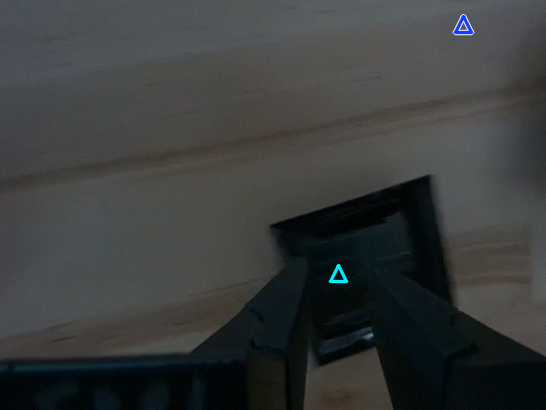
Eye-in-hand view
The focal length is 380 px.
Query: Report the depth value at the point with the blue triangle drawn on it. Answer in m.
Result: 0.137
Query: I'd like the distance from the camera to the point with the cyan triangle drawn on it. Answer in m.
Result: 0.151
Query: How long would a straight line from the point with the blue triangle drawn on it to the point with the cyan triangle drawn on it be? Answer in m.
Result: 0.105
